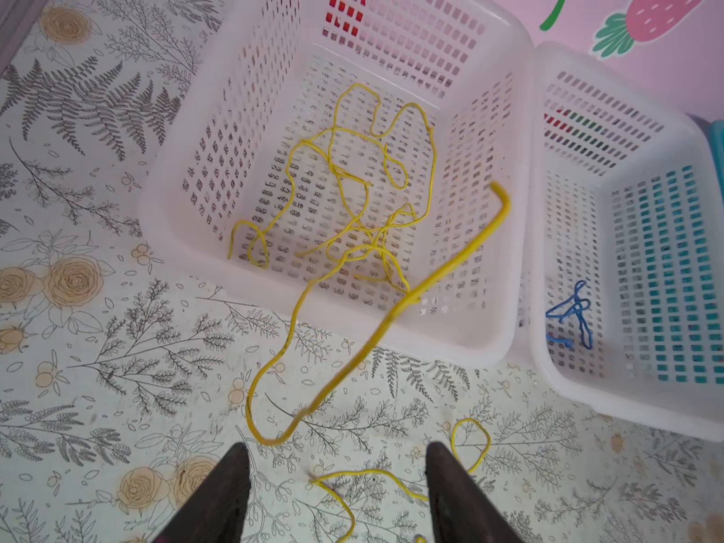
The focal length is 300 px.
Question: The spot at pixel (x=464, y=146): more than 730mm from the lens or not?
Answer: No.

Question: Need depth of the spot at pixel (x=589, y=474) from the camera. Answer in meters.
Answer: Seen from the camera, the spot at pixel (x=589, y=474) lies at a depth of 0.354m.

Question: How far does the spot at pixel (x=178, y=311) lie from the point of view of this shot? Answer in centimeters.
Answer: The spot at pixel (x=178, y=311) has a depth from the camera of 25.1cm.

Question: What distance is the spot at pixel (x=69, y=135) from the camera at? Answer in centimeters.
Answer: The z-distance from the camera to the spot at pixel (x=69, y=135) is 25.8cm.

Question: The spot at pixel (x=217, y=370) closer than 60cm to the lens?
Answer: Yes.

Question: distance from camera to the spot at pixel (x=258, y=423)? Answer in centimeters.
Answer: Seen from the camera, the spot at pixel (x=258, y=423) lies at a depth of 25.0cm.

